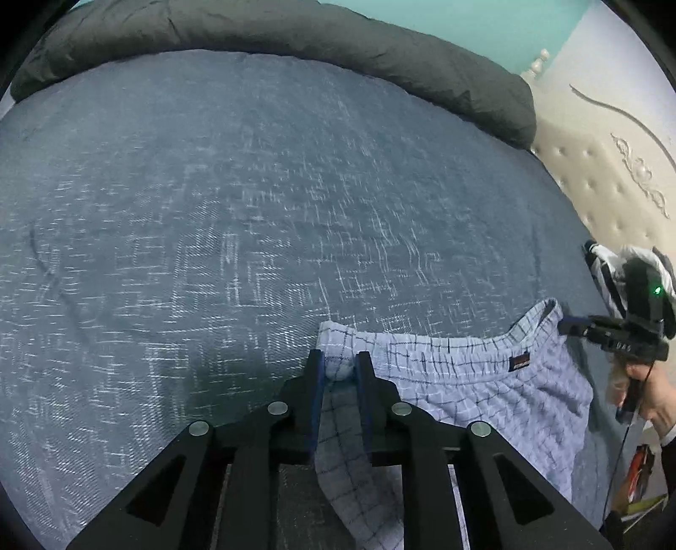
grey-blue bedspread (x, y) = (253, 190)
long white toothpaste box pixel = No long white toothpaste box visible
